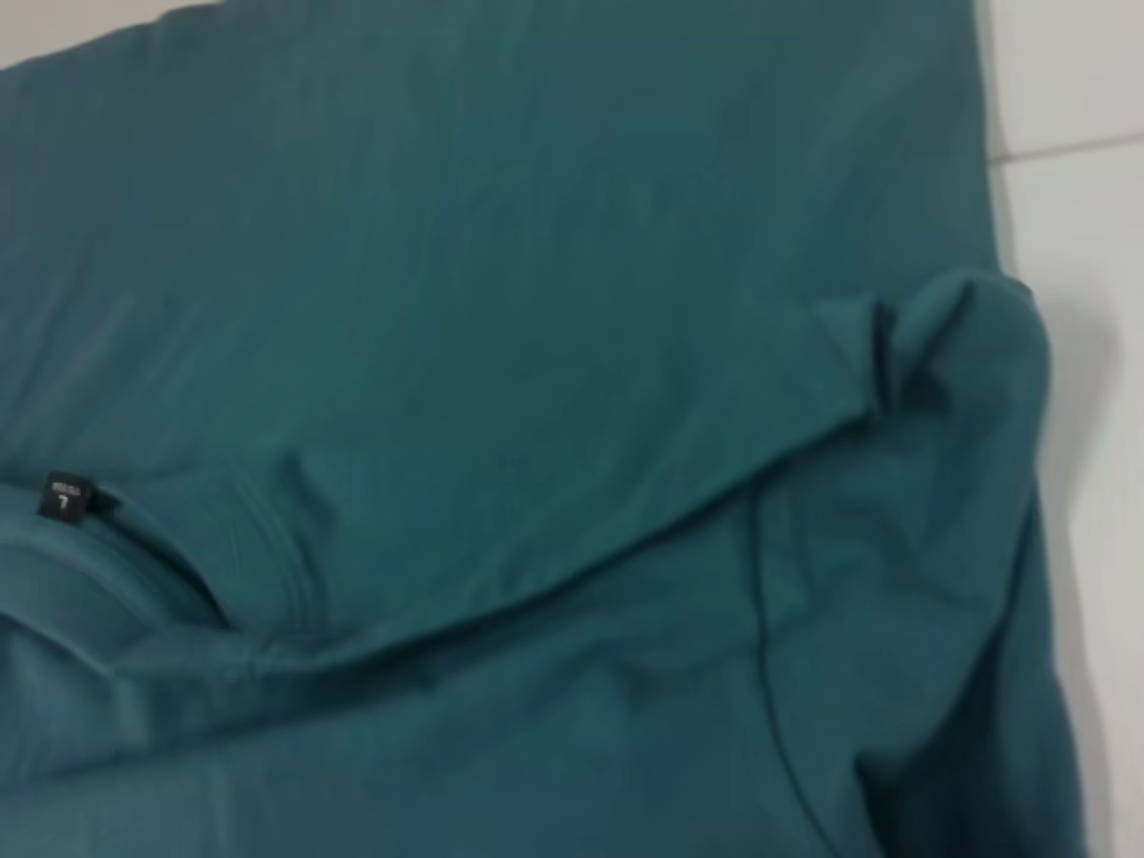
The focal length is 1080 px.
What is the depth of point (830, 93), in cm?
33.6
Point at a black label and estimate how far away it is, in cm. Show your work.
Location: (68, 496)
Edges: (43, 491), (89, 504)
Size in pixels = sqrt((89 - 43)^2 + (504 - 491)^2) = 48 px
Actual size: about 1.4 cm
Depth = focal length * actual size / size in pixels = 1080 * 1.4 / 48 = 31.5 cm
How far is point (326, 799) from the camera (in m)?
0.268
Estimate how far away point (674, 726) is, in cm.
24.5
